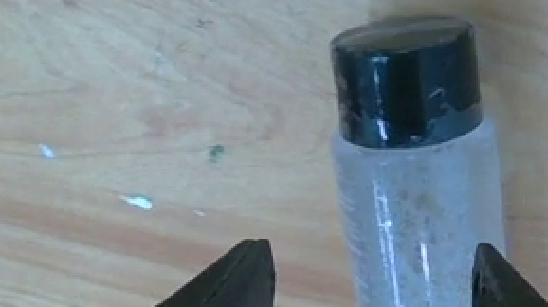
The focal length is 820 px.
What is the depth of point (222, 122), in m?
0.197
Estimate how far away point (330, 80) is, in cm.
19.0
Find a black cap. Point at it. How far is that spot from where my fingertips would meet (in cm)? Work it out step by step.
Where the fingertips would meet: at (363, 263), depth ≈ 14.9 cm
Black cap: at (401, 57), depth ≈ 15.3 cm
Ahead = object depth - fingertip depth = 15.3 - 14.9 = 0.4 cm
Right of the fingertips ≈ 0.7 cm
Down from the fingertips ≈ -3.8 cm
Straight-line distance = √(ahead² + right² + down²) = √(0.4² + 0.7² + (-3.8)²) = 3.9 cm
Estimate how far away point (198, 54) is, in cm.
19.1
